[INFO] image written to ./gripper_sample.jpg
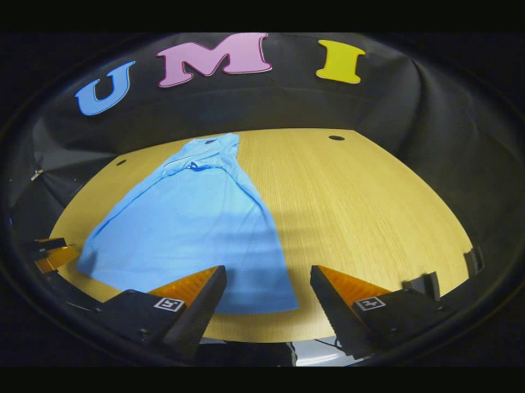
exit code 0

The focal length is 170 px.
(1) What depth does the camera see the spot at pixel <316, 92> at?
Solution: It's 18.7 in away.
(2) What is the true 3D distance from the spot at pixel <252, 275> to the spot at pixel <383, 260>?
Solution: About 7.4 in, straight-line.
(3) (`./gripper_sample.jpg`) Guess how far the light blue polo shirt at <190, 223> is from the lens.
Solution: 10.2 in or so.
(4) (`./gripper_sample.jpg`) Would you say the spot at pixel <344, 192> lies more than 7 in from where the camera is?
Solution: yes
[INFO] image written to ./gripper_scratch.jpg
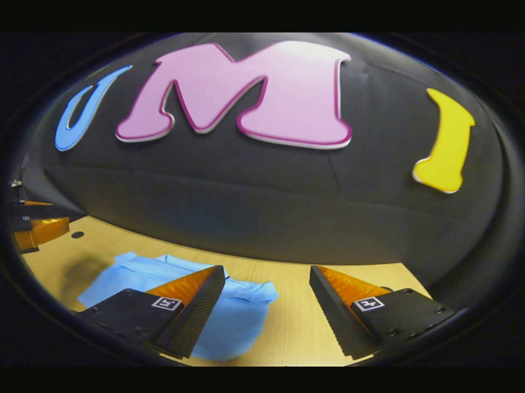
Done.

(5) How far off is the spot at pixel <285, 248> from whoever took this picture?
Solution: Looks like 14.1 in.
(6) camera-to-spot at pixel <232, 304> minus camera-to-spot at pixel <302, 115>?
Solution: The spot at pixel <232, 304> sits 1.7 in further back.
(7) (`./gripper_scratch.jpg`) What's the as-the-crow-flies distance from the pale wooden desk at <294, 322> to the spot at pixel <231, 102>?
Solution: approx 16.5 in
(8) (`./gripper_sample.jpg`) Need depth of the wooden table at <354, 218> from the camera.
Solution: Somewhere near 9.4 in.
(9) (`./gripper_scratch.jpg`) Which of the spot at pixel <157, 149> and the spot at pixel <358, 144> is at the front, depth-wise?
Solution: The closer one is the spot at pixel <358, 144>.
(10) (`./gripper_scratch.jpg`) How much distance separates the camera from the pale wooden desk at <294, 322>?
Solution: Maybe 8.1 in.
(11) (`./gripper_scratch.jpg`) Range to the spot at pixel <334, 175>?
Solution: The camera is 9.5 in from the spot at pixel <334, 175>.
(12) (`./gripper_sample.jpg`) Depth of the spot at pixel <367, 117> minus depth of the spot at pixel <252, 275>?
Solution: 13.7 in.
